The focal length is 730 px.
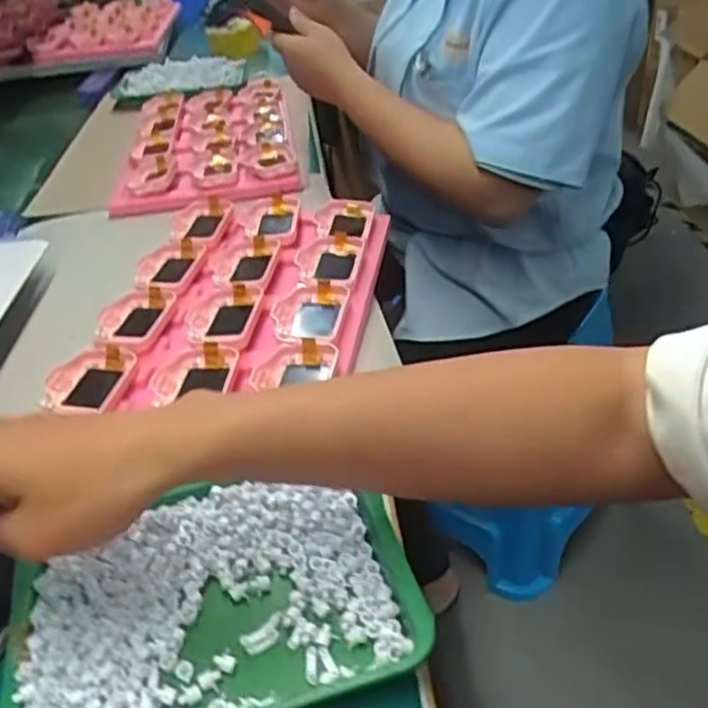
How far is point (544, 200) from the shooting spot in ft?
2.839

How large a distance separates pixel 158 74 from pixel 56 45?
27.5cm

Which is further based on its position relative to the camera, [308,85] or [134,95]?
[134,95]

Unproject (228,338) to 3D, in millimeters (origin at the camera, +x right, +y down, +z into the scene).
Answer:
(-103, -12, 596)

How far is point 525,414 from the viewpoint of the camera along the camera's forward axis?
0.361 metres

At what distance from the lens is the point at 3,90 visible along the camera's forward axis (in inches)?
54.58

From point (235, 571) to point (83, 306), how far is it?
58.7 centimetres

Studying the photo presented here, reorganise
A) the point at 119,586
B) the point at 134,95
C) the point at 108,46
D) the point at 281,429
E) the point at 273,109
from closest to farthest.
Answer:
the point at 281,429 < the point at 119,586 < the point at 273,109 < the point at 134,95 < the point at 108,46

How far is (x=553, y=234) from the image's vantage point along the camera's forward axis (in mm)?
907

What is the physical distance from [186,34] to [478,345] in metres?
0.962

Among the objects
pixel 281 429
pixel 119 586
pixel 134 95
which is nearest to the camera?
pixel 281 429

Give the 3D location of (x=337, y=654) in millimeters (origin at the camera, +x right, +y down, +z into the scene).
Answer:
(-9, 158, 381)

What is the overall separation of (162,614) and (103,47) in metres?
1.260

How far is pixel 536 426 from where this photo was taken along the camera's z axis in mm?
363

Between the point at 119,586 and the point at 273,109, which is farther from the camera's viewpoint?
the point at 273,109

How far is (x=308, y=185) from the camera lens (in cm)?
89.2

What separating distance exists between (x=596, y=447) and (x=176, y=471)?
208mm

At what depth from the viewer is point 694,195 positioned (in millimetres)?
2229

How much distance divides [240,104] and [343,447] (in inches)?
34.82

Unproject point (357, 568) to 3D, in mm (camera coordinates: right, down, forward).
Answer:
(2, 124, 418)

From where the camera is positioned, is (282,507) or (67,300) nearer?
(282,507)

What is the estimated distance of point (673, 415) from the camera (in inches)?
12.85

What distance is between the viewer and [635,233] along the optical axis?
3.634 ft
